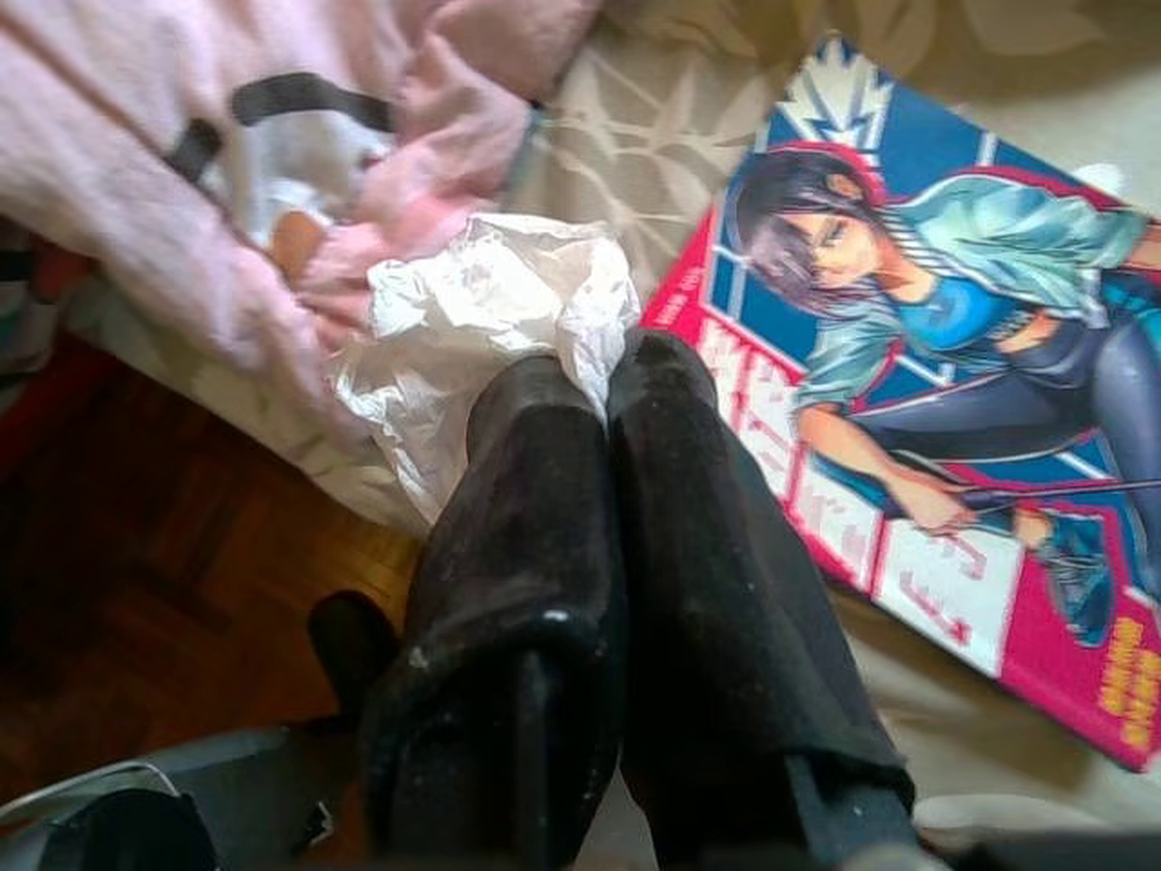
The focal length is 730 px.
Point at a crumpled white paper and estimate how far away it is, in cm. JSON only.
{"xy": [479, 298], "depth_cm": 9.8}
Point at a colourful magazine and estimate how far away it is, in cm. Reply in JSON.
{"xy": [942, 418], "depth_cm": 23.4}
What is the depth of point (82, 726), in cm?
84.0
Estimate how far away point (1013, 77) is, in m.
0.244
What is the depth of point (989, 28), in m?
0.245
